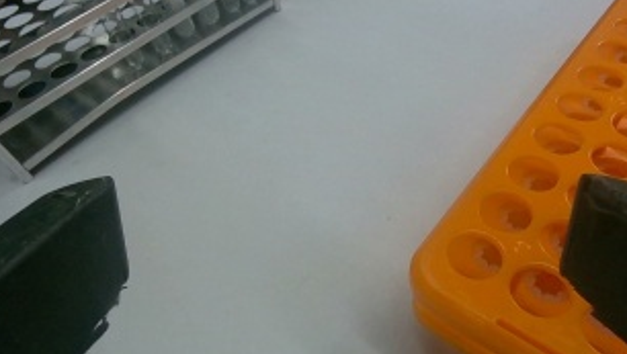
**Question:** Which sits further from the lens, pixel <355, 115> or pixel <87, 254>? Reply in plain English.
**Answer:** Measured from the camera, the farther of pixel <87, 254> and pixel <355, 115> is pixel <355, 115>.

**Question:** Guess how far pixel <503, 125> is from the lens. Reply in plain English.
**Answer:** The range from the camera to pixel <503, 125> is 0.256 m.

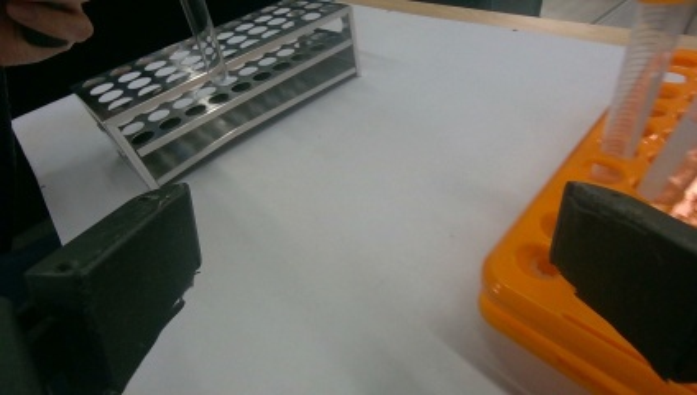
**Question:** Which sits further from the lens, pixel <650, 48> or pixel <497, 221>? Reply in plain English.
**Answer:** Measured from the camera, the farther of pixel <497, 221> and pixel <650, 48> is pixel <497, 221>.

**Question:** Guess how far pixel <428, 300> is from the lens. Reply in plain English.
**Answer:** The range from the camera to pixel <428, 300> is 0.192 m.

